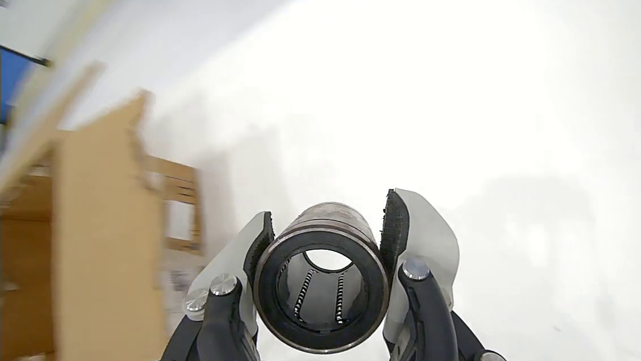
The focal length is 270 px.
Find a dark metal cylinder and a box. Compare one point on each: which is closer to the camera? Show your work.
Dark metal cylinder: pixel (313, 307), depth ~ 10.6 cm
Box: pixel (89, 260), depth ~ 20.2 cm
Comparison: 10.6 < 20.2
Answer: dark metal cylinder
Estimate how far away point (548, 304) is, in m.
0.204
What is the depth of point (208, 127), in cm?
38.4
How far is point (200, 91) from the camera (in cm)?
39.8
